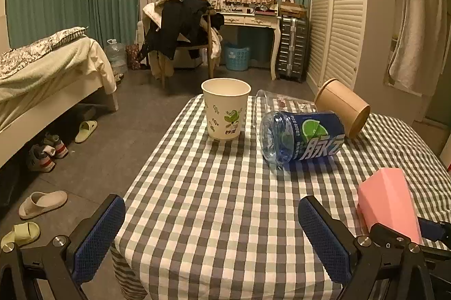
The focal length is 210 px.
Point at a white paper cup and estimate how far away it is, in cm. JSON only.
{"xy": [226, 113], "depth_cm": 28.6}
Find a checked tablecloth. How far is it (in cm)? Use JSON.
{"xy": [219, 197], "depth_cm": 22.5}
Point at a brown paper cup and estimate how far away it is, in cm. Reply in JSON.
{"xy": [344, 108], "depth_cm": 29.6}
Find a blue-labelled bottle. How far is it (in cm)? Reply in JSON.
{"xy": [304, 139], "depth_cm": 23.4}
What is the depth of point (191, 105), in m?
0.418
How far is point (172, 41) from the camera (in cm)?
140.5
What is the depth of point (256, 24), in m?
1.863
